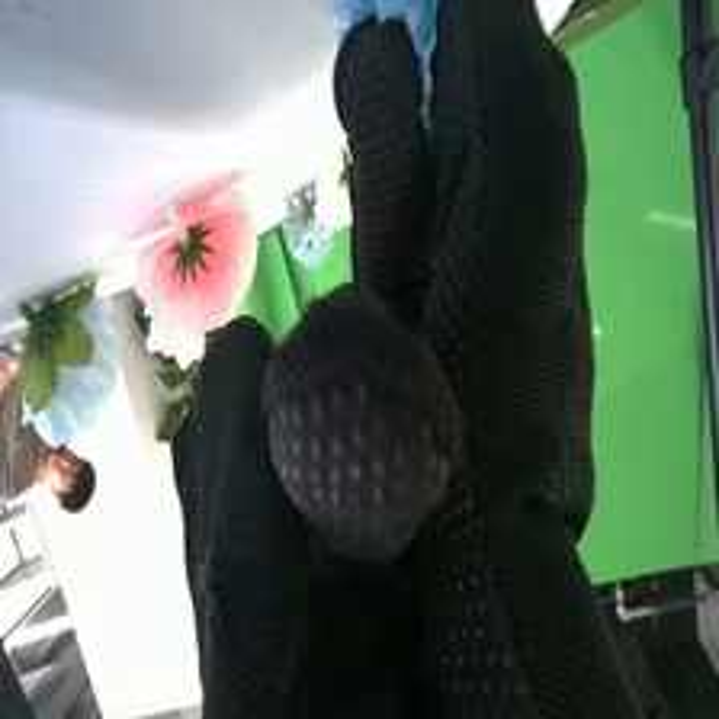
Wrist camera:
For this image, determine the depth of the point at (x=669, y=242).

115.4 cm.

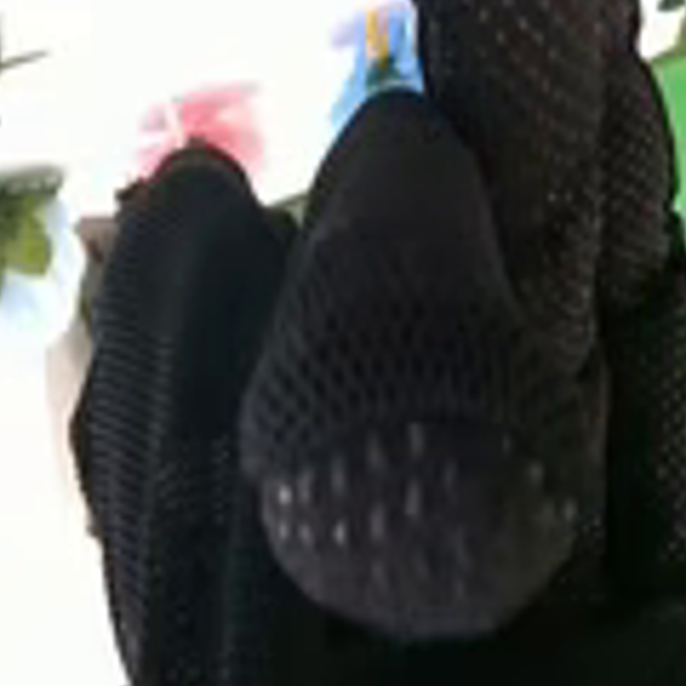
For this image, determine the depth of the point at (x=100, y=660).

296.0 cm.

